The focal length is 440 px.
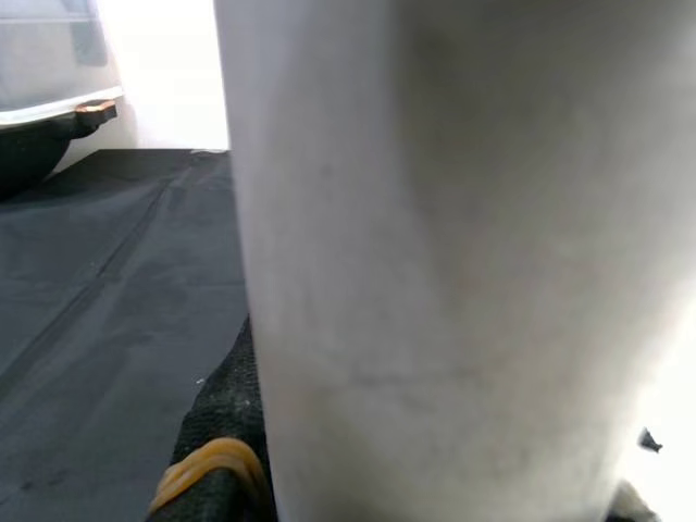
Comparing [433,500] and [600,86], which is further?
[433,500]

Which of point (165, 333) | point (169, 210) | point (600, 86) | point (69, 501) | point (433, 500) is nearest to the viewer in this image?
point (600, 86)

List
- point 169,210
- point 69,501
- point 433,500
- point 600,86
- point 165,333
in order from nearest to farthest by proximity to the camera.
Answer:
point 600,86 → point 433,500 → point 69,501 → point 165,333 → point 169,210

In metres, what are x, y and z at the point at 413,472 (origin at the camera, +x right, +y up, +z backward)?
(0.010, -0.032, -0.067)

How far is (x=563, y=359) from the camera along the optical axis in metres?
0.059

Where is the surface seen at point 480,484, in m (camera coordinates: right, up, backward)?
(0.020, -0.034, -0.067)

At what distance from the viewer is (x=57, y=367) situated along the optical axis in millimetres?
256

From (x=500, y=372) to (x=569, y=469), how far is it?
0.89 inches

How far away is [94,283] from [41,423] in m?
0.143

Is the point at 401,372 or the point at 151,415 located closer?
the point at 401,372

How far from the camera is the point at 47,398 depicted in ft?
0.772

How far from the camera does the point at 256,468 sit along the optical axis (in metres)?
0.066

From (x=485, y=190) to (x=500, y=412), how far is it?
3.2 cm

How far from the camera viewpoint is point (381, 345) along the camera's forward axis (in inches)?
2.37

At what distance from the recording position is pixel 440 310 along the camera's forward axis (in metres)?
0.057

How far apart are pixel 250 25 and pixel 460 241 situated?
0.035 m

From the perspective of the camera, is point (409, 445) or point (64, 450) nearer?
point (409, 445)

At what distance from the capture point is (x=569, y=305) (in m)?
0.056

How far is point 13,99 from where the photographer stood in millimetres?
523

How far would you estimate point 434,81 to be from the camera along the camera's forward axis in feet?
0.153

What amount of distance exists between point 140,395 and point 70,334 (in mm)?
84

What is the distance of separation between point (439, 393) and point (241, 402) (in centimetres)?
3.1

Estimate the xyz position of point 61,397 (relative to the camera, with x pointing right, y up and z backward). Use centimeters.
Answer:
(-15.4, -7.4, -23.5)
